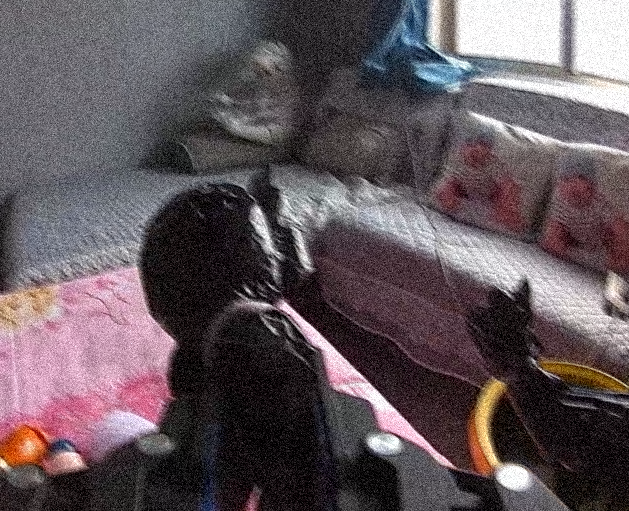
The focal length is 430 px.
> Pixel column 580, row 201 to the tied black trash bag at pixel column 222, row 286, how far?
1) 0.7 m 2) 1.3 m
2)
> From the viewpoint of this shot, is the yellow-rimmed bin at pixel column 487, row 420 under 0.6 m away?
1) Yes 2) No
1)
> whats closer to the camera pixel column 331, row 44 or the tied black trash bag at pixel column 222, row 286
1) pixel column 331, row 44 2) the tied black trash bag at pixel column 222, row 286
2)
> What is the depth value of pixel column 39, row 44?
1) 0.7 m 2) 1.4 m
2)
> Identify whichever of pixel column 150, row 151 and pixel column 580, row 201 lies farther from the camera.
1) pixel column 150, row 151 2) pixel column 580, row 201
1)
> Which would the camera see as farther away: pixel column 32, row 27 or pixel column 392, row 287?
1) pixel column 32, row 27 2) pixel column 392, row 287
1)
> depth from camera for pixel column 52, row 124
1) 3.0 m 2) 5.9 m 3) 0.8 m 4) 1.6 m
4)
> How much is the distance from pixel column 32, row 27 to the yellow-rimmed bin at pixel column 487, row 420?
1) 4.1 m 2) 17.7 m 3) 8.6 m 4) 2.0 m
4)
